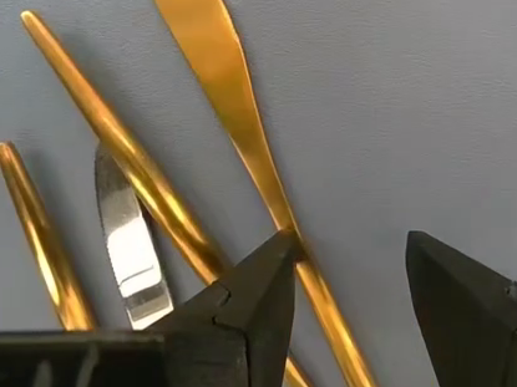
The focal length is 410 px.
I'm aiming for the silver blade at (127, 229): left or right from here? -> Confirmed: left.
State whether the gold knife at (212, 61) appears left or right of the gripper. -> Left, that's it.
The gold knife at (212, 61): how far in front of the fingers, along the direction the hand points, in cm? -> Approx. 0.8cm.
